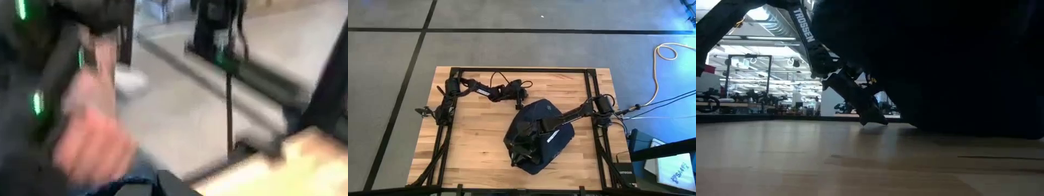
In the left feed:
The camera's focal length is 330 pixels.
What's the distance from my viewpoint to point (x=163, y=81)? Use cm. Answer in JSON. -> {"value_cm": 233}
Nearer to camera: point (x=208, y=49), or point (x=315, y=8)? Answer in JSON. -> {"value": "point (x=208, y=49)"}
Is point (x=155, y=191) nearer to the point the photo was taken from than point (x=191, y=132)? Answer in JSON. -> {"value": true}
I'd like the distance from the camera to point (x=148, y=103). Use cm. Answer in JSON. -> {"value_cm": 209}
